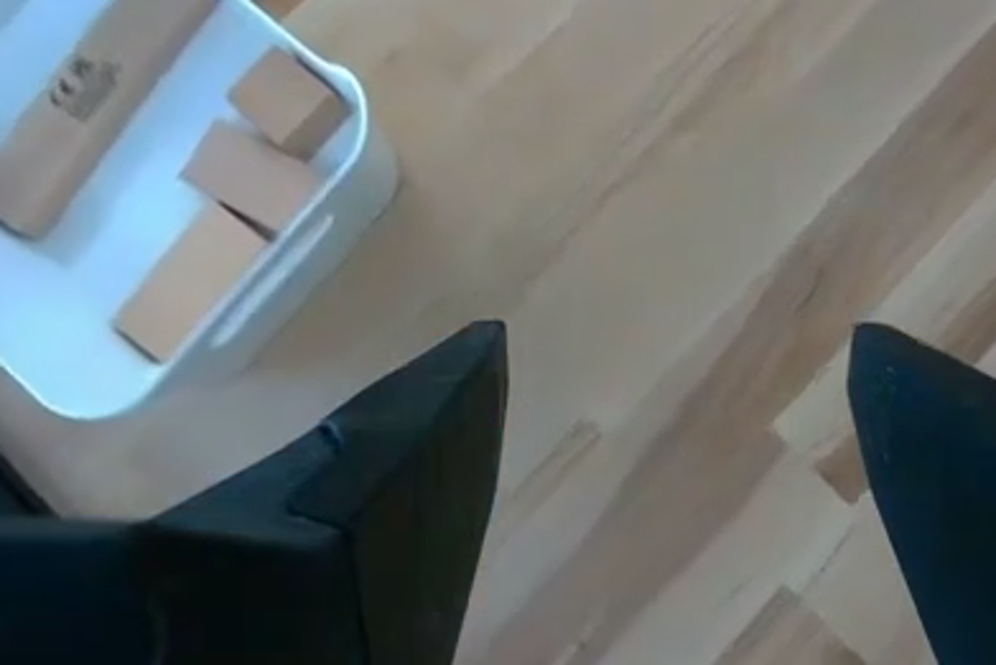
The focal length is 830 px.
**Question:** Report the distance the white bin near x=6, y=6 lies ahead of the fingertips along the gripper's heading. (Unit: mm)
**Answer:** I'd say 258 millimeters.

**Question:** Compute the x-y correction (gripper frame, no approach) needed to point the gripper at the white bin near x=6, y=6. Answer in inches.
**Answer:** Move 10.6 inches left and 0.9 inches up.

